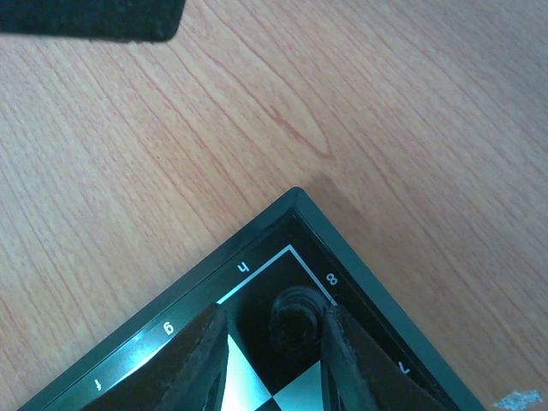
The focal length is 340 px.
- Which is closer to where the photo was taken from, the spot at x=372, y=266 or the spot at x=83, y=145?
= spot at x=372, y=266
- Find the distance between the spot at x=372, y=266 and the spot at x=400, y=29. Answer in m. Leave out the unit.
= 0.090
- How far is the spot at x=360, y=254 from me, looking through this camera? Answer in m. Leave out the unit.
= 0.118
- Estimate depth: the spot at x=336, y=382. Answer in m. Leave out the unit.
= 0.083
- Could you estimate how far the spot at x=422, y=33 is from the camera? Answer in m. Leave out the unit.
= 0.125
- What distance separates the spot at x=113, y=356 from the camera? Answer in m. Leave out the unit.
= 0.110
